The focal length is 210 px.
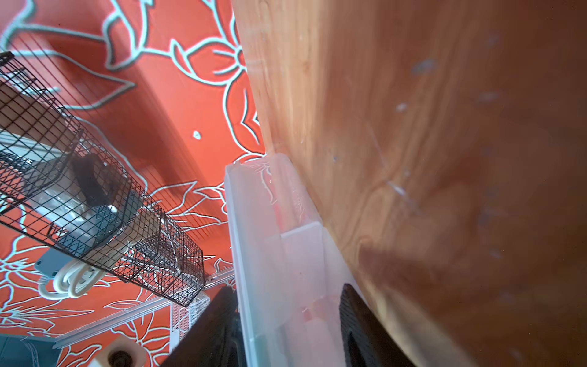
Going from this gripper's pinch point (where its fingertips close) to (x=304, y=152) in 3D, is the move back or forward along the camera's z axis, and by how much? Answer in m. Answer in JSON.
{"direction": "forward", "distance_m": 0.055}

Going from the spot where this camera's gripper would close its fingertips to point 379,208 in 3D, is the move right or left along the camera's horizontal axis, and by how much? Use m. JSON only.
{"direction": "right", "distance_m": 0.032}

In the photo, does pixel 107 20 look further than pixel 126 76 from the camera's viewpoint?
No

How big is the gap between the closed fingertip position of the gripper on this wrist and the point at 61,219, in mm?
351

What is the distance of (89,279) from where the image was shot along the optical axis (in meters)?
0.319

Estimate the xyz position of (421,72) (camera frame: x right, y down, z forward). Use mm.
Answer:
(27, -20, 41)

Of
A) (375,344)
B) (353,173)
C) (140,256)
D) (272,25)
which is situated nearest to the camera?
(375,344)

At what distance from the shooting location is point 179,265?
1.606 feet

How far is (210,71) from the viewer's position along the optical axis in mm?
364

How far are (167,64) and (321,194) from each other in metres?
0.350

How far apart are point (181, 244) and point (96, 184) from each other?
269 mm

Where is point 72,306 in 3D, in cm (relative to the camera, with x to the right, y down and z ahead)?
(-71.5, 39.6, 68.4)

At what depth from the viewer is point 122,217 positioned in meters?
0.345

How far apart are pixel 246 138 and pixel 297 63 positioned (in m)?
0.385

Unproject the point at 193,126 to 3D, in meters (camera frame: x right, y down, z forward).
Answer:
(-0.191, -0.099, 0.421)

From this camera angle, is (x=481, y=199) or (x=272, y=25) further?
(x=272, y=25)

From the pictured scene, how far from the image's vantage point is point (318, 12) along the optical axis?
0.072 meters

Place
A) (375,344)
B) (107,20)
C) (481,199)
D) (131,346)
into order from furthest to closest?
(107,20), (131,346), (375,344), (481,199)

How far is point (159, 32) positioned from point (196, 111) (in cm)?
12.5

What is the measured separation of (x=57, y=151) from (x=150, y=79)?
0.526 feet

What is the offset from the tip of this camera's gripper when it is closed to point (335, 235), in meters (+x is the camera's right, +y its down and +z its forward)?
(0.031, -0.016, 0.040)

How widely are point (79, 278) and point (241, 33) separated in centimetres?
40.7

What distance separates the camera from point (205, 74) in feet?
1.199

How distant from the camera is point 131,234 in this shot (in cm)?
36.3

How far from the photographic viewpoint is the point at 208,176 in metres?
0.517

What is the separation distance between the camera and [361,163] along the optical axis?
0.075 meters

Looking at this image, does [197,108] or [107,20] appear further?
[197,108]
